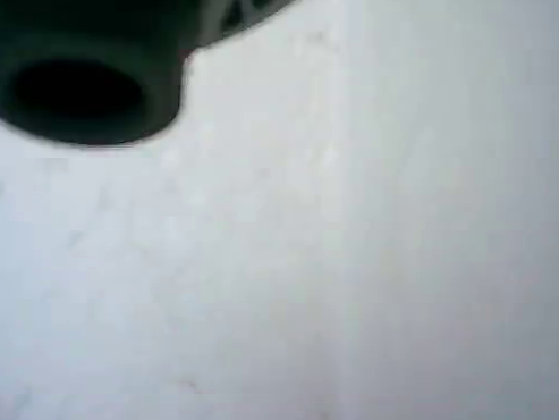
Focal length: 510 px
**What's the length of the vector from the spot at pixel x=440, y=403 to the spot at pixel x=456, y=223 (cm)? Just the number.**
9.2

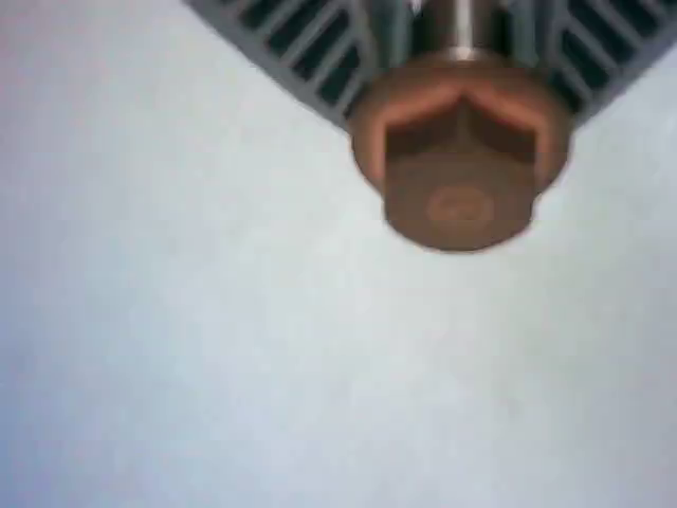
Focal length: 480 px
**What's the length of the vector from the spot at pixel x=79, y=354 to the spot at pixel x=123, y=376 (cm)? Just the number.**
1.8

